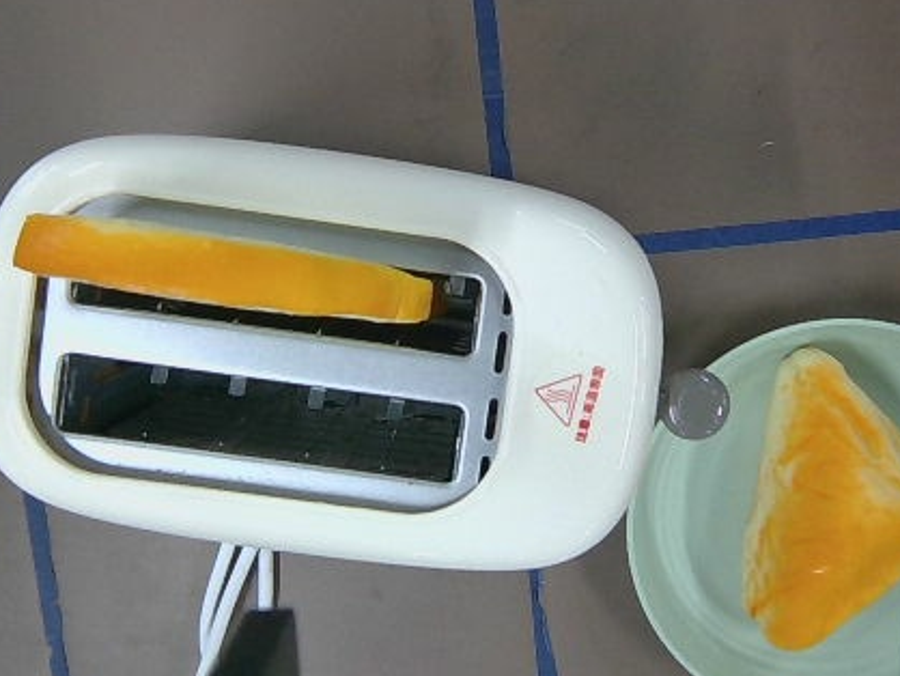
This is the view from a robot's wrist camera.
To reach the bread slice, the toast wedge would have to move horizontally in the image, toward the left.
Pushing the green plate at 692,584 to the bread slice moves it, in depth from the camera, closer
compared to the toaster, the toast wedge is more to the right in this shot.
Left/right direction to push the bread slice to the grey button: right.
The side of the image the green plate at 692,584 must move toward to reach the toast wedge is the right.
